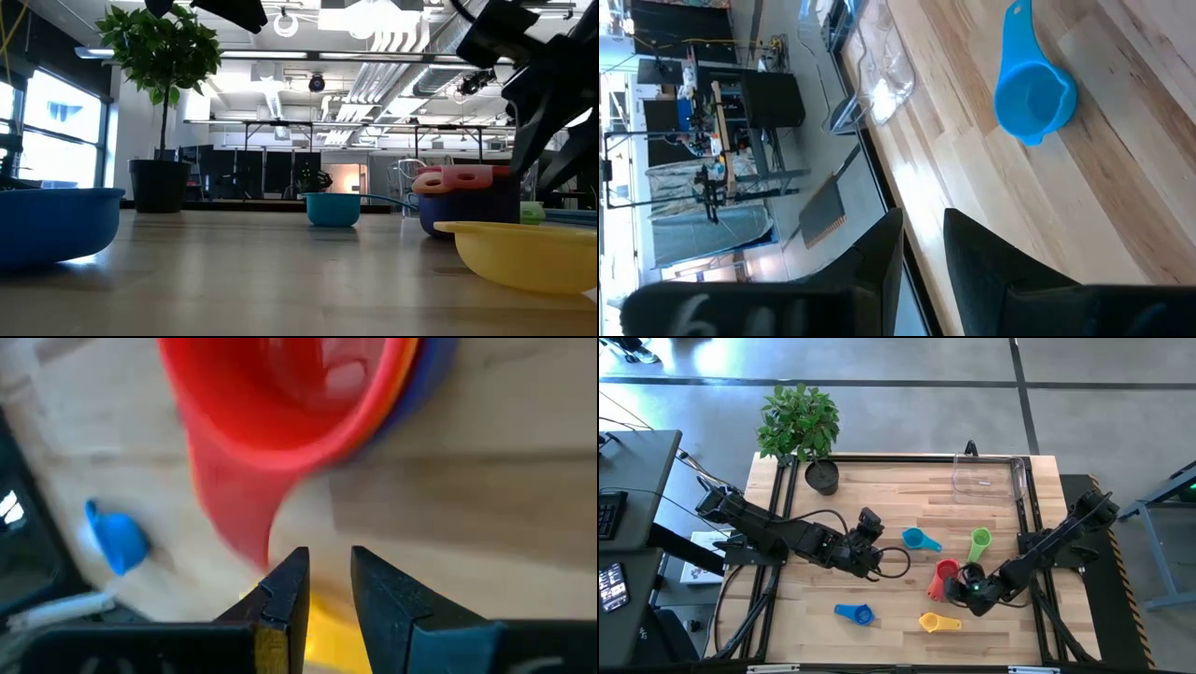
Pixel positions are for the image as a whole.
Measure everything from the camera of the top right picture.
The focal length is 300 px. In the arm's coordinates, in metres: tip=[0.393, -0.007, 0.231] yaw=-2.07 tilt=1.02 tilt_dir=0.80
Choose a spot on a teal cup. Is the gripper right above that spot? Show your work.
Teal cup: pixel (1033, 88)
Going straight down, the gripper lands at: (1170, 174)
Gap right in the picture ~ -0.114 m
Gap up in the picture ~ 0.079 m
Picture right, in the arm's axes = (cos(yaw), sin(yaw)) = (cos(-2.07), sin(-2.07)) = (-0.479, -0.878)
Picture up, in the arm's axes = (-sin(yaw), cos(yaw)) = (0.878, -0.479)
Move = gap right * picture right + gap up * picture up = -0.114 * (-0.479, -0.878) + 0.079 * (0.878, -0.479) = (0.124, 0.062) m
Goal = tip + move = (0.393, -0.007) + (0.124, 0.062) = (0.517, 0.055) m
Length of the move = sqrt(0.124**2 + 0.062**2) = 0.139 m
Lined up (within 0.02 m)? 0.139 >= 0.02, so no
